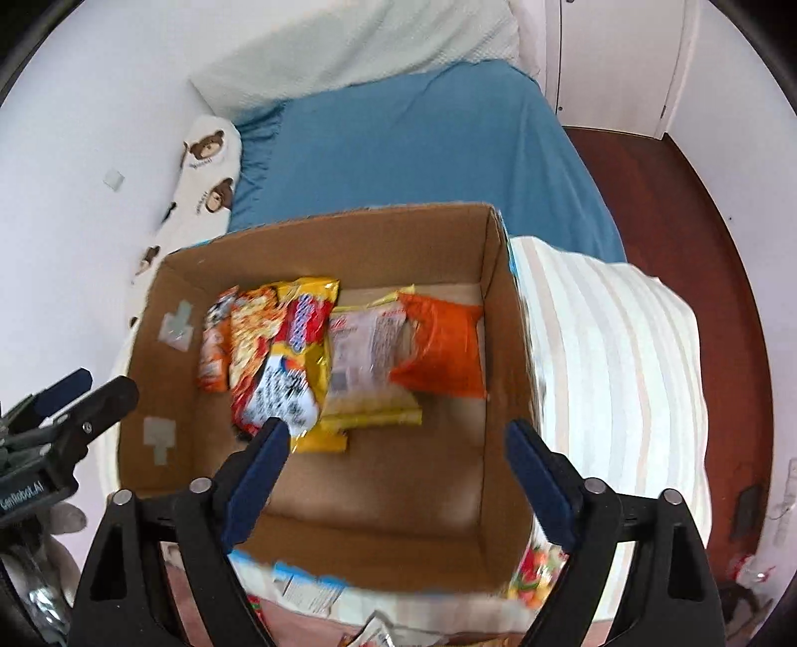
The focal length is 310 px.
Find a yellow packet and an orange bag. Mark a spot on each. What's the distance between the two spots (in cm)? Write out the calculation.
Yellow packet: at (304, 359), depth: about 23.9 cm
Orange bag: at (444, 349), depth: about 22.6 cm
Gap in the image plane: about 11.0 cm
Depth gap = 23.9 - 22.6 = 1.3 cm
Total distance = sqrt(gap in the image plane^2 + depth gap^2) = sqrt(11.0^2 + 1.3^2) = 11.1 cm
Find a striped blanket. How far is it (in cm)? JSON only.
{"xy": [613, 359], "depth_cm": 25.1}
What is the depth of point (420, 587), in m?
0.141
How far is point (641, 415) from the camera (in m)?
0.230
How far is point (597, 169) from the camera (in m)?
1.112
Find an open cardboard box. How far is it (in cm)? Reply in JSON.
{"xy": [503, 349], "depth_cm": 19.6}
